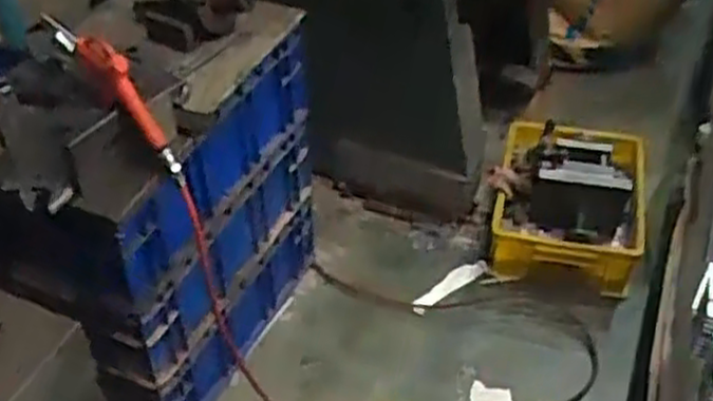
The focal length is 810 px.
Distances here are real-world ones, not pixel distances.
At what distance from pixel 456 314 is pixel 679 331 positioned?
1.204ft

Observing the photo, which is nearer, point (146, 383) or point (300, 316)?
point (146, 383)

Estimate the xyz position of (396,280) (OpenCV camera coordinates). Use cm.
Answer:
(7.6, 15.2, 155.2)

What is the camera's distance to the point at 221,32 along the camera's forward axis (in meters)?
1.178

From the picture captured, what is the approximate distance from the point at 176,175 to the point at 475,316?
0.704m

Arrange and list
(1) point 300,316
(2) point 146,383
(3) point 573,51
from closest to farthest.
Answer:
(2) point 146,383, (1) point 300,316, (3) point 573,51

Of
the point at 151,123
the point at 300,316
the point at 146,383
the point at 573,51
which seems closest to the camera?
the point at 151,123

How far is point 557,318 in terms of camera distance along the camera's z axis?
4.836ft

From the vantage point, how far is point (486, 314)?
57.54 inches

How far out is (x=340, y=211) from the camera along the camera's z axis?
1.693 meters

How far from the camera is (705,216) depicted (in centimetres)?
130.3

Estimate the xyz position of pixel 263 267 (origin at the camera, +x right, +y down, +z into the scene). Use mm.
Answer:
(-160, 115, 1389)

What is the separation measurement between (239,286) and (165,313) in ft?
0.856

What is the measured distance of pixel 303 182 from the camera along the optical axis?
141.8cm

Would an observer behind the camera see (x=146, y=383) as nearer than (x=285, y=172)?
Yes

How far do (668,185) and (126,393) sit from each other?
3.363 feet

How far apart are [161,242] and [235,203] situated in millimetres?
200

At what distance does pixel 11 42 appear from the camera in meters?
1.559

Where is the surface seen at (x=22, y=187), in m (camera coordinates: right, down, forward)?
(-0.372, -0.015, 0.894)

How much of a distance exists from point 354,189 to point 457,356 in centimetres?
39.9

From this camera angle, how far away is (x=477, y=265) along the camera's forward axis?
60.30 inches

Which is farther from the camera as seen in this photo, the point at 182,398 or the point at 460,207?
the point at 460,207

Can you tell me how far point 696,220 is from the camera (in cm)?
129.4
